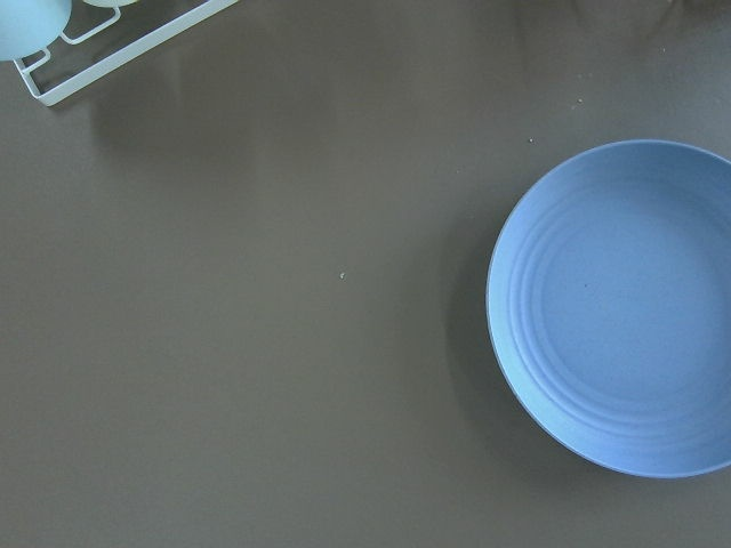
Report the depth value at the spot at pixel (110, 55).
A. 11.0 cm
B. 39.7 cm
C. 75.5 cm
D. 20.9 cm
B
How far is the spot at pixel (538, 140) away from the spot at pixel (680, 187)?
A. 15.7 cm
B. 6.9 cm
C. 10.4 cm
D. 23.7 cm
C
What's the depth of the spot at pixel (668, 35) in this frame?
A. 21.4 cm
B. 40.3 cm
B
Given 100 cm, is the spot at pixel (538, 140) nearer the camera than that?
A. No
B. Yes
B
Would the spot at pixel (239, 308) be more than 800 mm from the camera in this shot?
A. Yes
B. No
B
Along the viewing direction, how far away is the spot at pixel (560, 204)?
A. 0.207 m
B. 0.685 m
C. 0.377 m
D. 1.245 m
C
